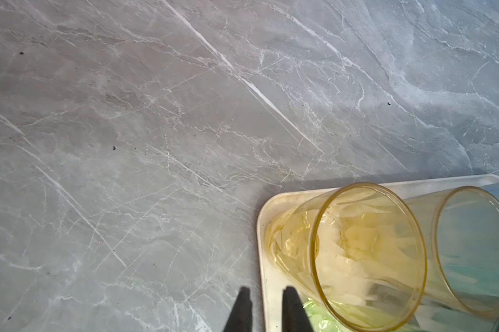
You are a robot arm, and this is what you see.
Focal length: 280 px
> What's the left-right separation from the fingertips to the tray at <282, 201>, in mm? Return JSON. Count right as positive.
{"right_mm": 18}
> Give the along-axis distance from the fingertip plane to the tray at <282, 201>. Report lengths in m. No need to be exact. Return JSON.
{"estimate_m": 0.18}
